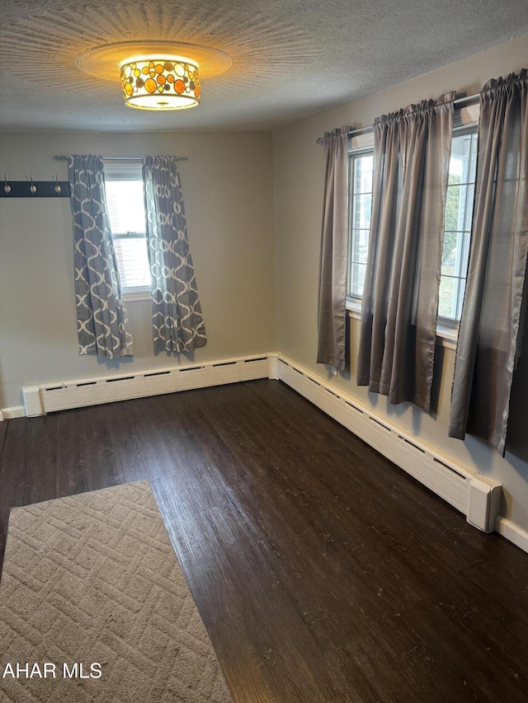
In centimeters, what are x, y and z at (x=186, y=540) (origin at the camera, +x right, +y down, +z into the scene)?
(-42, 101, 263)

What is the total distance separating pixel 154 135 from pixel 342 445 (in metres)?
3.06

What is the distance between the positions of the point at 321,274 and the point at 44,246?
2.34 m

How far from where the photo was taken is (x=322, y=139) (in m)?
3.67

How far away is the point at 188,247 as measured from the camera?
4.49 meters

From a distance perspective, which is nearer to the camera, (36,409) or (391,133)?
(391,133)

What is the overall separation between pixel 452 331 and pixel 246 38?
179cm

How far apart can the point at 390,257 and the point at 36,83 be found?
2.16 m

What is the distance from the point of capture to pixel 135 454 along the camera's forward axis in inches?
141

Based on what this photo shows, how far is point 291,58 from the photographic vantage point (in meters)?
2.25

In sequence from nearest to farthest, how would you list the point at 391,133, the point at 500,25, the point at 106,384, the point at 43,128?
the point at 500,25 → the point at 391,133 → the point at 43,128 → the point at 106,384

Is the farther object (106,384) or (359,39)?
(106,384)

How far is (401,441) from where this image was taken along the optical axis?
322cm

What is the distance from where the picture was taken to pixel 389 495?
295 cm

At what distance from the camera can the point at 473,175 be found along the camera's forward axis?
8.65 ft

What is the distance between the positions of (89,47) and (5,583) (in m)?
2.42

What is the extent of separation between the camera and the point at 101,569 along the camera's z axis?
2.42 m

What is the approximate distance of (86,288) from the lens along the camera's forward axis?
4242mm

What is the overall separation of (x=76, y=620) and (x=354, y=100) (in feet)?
11.2

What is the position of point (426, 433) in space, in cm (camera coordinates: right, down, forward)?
(101, 52, 307)

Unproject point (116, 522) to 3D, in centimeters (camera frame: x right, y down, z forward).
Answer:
(-84, 97, 279)

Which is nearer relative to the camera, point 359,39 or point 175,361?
point 359,39

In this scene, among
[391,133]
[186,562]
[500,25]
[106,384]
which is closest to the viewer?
[500,25]
